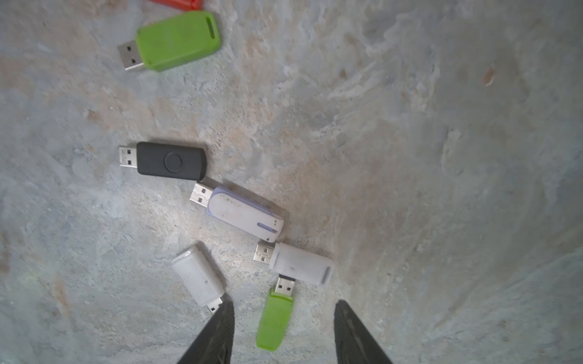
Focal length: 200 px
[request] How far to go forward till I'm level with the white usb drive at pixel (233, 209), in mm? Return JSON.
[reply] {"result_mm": 50}
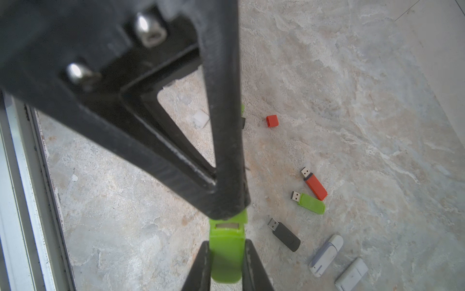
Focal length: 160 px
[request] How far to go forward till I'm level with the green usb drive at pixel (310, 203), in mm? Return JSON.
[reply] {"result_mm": 133}
